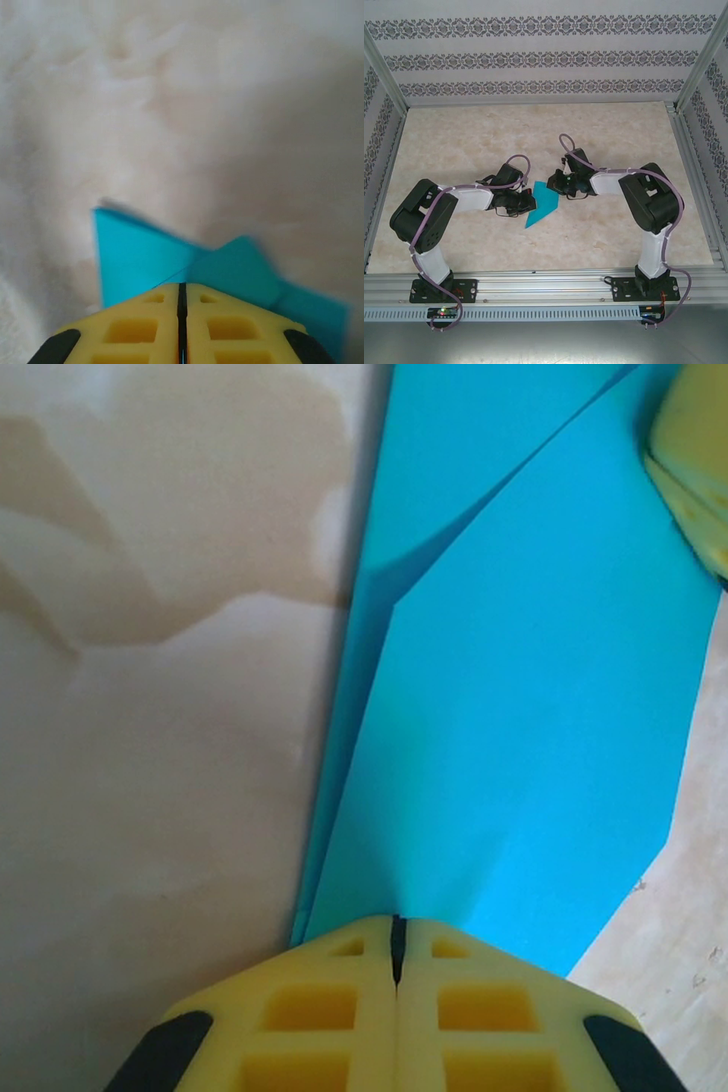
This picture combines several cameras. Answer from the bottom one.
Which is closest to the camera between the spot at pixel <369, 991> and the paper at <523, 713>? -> spot at pixel <369, 991>
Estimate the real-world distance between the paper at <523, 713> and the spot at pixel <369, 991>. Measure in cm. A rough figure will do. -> 5
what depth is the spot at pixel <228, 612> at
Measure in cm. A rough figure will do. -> 7
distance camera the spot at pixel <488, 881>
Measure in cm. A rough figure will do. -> 10
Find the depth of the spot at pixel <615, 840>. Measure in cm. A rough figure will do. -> 13
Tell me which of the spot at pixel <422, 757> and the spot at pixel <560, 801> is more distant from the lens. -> spot at pixel <560, 801>
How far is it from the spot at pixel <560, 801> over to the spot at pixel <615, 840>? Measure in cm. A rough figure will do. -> 3
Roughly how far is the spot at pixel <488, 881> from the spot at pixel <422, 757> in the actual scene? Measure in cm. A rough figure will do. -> 3
